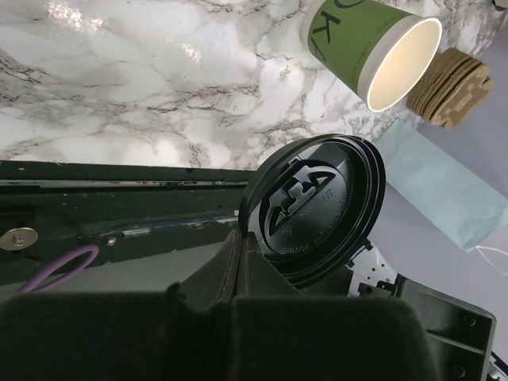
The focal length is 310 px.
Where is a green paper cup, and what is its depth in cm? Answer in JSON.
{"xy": [378, 47], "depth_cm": 25.3}
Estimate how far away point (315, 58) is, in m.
0.367
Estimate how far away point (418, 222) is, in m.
0.798
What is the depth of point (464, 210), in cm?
55.4
